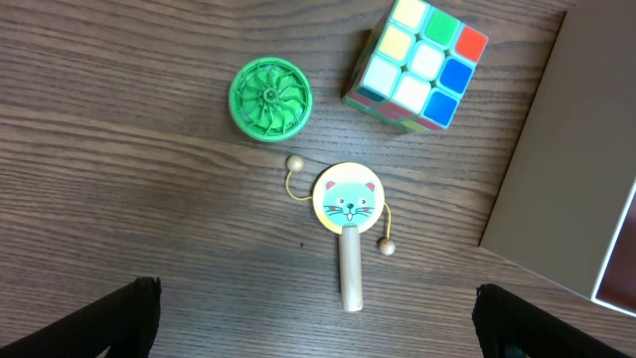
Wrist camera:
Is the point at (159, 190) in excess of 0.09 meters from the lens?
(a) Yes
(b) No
(a)
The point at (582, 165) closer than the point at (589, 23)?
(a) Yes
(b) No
(a)
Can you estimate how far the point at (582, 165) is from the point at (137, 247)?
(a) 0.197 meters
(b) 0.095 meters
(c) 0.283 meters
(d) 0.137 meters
(c)
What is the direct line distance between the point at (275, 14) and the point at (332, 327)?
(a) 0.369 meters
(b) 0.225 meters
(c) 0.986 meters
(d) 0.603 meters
(b)
